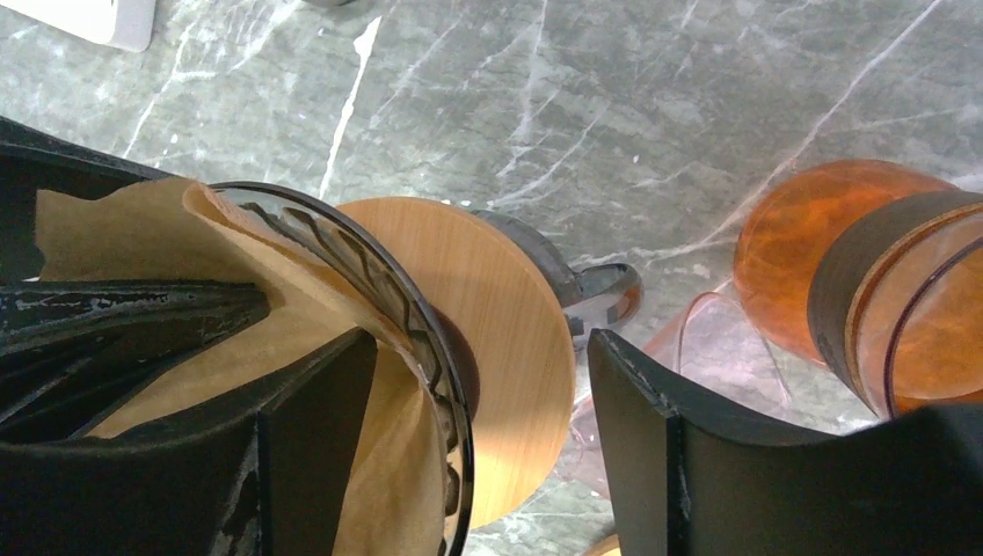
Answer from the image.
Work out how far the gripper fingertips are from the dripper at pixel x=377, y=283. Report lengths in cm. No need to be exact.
5 centimeters
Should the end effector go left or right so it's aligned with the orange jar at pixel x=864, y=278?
right
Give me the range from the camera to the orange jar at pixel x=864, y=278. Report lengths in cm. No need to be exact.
13 centimeters
